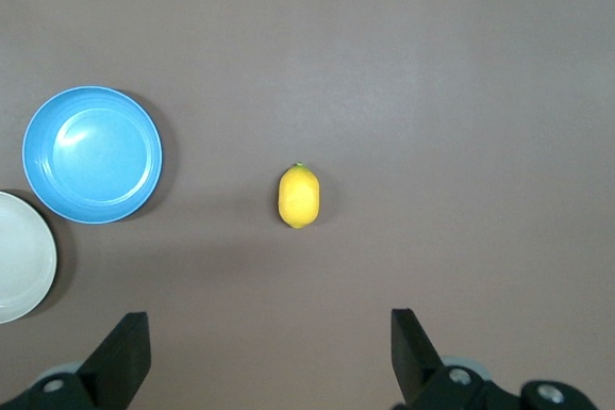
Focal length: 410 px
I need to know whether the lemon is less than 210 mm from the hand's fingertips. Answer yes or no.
no

